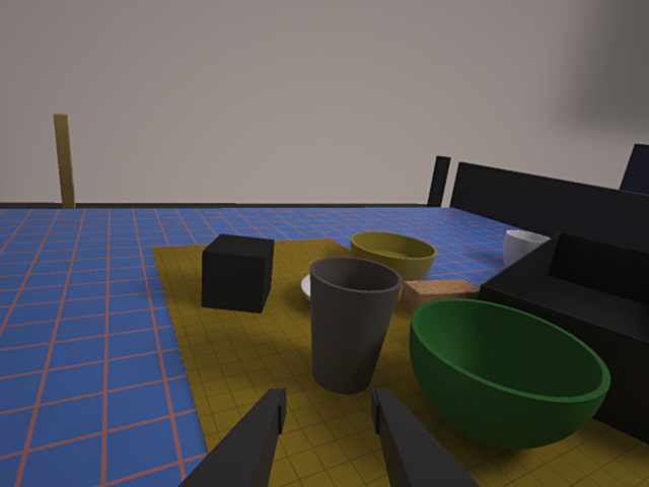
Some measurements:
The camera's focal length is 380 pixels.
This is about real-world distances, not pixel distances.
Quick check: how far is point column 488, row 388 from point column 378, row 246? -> ~39.9 centimeters
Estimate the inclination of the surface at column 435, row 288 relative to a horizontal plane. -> ~1 deg
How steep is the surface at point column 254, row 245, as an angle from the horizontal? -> ~0 deg
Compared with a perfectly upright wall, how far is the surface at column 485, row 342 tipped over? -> ~23 deg
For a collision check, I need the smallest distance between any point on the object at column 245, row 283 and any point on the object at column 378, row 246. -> ~13.4 centimeters
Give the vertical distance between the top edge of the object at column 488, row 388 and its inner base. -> ~5.9 centimeters
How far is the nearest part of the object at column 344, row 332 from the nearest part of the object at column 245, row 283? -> ~8.1 centimeters
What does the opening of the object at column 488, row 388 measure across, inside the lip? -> ~11.1 centimeters
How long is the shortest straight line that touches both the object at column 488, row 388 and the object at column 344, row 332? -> ~1.3 centimeters
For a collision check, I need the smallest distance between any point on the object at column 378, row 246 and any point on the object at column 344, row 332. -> ~18.3 centimeters
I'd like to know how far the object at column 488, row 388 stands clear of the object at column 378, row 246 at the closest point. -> ~17.5 centimeters
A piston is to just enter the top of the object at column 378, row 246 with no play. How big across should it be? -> ~11.5 centimeters
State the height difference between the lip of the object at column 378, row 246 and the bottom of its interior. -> ~2.8 centimeters
